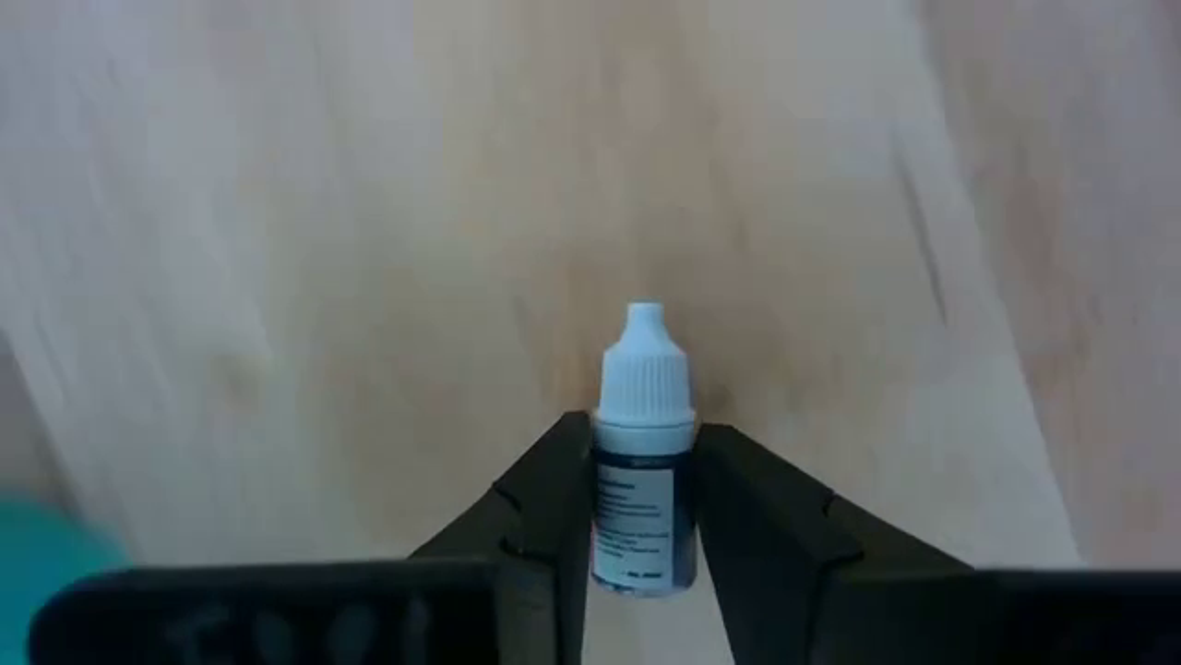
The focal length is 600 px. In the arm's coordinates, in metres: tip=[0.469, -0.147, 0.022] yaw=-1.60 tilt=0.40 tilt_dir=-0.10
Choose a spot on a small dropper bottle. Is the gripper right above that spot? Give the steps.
Small dropper bottle: pixel (643, 453)
Going straight down, the gripper lands at: (650, 443)
Offset right in the picture: about -0.002 m
Offset up in the picture: about 0.000 m
Picture right, in the arm's axes = (cos(yaw), sin(yaw)) = (cos(-1.60), sin(-1.60)) = (-0.029, -1.000)
Picture up, in the arm's axes = (-sin(yaw), cos(yaw)) = (1.000, -0.029)
Move = offset right * picture right + offset up * picture up = -0.002 * (-0.029, -1.000) + 0.000 * (1.000, -0.029) = (0.000, 0.002) m
New position = tip + move = (0.469, -0.147) + (0.000, 0.002) = (0.469, -0.145) m
Distance to move = sqrt(0.000^2 + 0.002^2) = 0.002 m
Lined up (within 0.02 m)? 0.002 < 0.02, so yes
